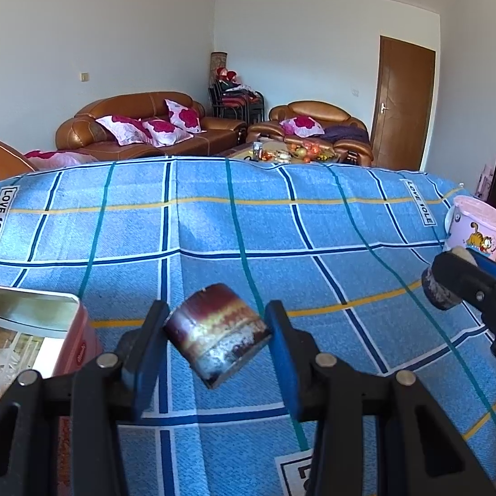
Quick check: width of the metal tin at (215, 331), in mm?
It's about 30 mm across.

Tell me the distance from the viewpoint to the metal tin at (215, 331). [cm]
Maybe 9.1 cm.

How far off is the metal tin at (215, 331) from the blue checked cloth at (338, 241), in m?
Just about 0.251 m.

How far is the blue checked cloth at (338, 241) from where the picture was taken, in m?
Around 0.297 m.

